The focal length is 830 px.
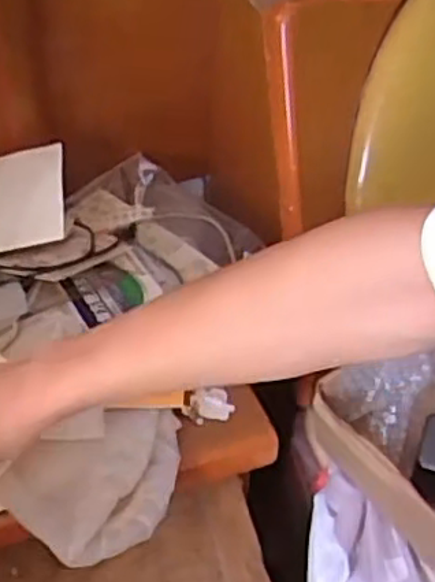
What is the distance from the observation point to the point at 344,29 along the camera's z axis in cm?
70.6

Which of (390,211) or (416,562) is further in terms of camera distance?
(416,562)

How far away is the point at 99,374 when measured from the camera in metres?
0.47

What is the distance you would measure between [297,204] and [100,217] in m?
0.21

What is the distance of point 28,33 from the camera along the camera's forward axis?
2.504 feet

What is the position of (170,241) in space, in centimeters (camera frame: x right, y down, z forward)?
(-4.6, -4.7, 80.1)

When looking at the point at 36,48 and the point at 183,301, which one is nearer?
the point at 183,301

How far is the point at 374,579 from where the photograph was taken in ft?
2.21

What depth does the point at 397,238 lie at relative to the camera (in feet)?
1.29

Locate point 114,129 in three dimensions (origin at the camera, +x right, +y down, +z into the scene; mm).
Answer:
(-107, -166, 853)

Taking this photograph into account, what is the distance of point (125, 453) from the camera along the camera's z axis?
0.60 metres

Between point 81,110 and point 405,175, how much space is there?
0.32 metres

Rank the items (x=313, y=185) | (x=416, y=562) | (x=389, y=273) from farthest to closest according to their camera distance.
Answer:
1. (x=313, y=185)
2. (x=416, y=562)
3. (x=389, y=273)

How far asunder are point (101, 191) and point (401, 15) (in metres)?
0.34

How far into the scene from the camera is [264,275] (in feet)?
1.39

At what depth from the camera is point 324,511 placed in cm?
70.3

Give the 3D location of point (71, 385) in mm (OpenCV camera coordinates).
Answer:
(-85, 55, 478)

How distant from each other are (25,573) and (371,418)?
32.7 centimetres

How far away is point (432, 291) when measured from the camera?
39.0 centimetres

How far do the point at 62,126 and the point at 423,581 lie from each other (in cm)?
54.0

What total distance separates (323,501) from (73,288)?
281 millimetres

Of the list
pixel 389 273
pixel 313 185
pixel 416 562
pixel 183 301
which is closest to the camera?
pixel 389 273
